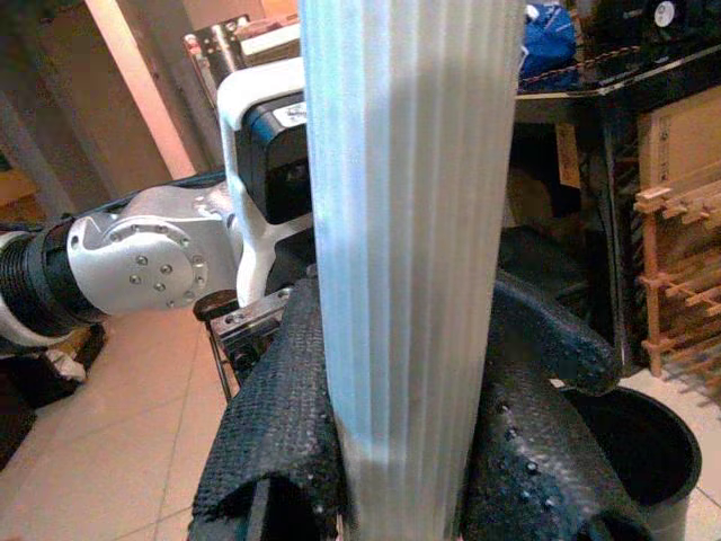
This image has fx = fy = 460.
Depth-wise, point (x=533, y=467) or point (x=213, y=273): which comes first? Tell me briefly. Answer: Point (x=533, y=467) is nearer.
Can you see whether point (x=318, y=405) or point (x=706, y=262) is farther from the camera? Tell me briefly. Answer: Farther: point (x=706, y=262)
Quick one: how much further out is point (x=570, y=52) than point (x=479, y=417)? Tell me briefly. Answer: Roughly 37.9 in farther from the camera.
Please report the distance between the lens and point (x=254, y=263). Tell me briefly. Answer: Estimated at 6.6 in.
